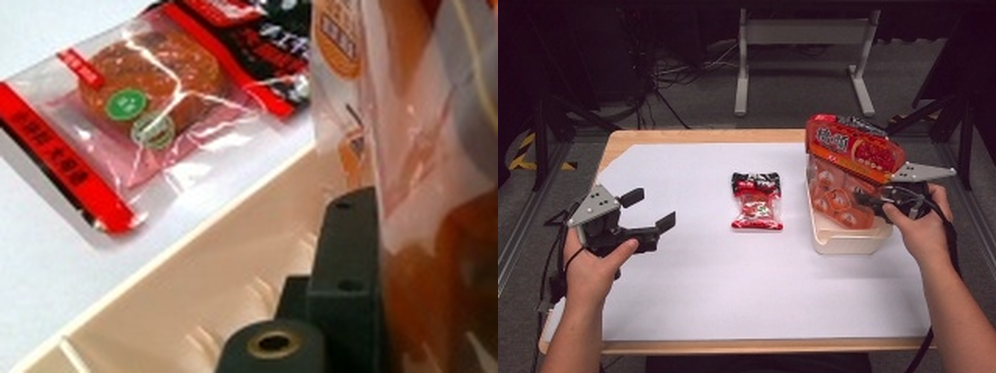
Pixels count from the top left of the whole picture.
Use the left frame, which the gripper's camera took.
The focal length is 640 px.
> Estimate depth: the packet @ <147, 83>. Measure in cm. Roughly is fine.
30 centimeters
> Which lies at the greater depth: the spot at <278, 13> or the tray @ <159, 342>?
The spot at <278, 13>
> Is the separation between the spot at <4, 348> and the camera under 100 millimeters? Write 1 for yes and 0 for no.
0
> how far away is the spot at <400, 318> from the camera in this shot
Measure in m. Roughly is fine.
0.07 meters
